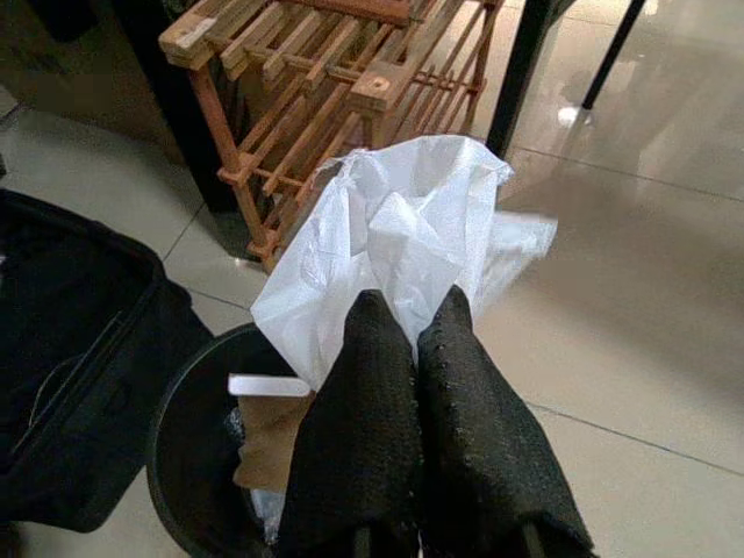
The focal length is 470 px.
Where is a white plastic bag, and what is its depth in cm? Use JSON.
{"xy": [407, 226], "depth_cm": 9.0}
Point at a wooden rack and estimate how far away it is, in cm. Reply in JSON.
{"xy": [352, 81], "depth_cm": 42.1}
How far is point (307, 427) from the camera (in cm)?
6.5
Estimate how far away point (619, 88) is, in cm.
103.0
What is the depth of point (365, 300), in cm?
8.3
